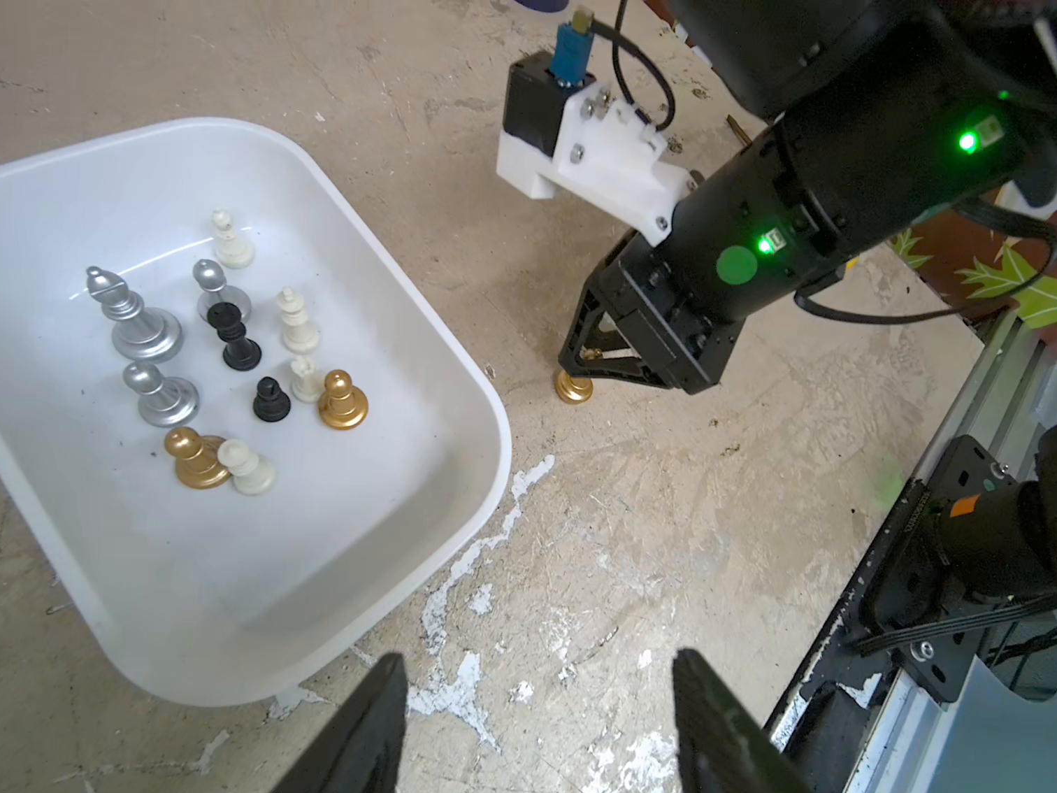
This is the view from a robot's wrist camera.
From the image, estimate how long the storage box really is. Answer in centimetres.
24.6 cm
